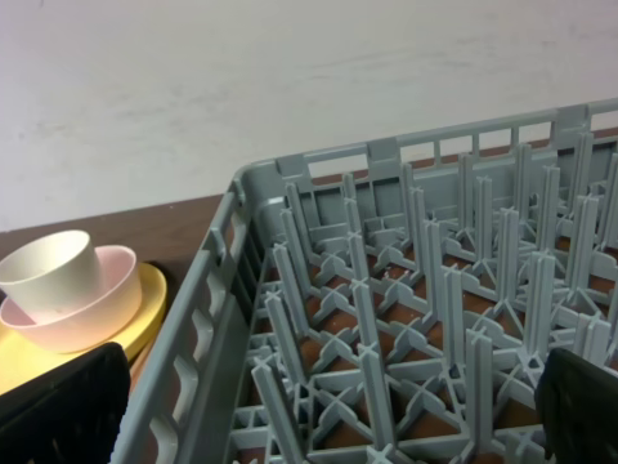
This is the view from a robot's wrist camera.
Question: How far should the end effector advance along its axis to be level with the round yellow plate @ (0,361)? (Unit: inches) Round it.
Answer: Roughly 8 inches

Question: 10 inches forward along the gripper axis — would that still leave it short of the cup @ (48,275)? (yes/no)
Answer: No

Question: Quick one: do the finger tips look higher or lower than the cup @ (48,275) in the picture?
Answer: Lower

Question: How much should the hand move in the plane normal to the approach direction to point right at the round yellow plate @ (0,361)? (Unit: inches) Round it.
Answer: 12 inches left; 7 inches down

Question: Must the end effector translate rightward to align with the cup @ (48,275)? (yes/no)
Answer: No

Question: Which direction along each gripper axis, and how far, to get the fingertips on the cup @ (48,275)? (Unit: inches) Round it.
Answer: 9 inches left; 4 inches down; 8 inches forward

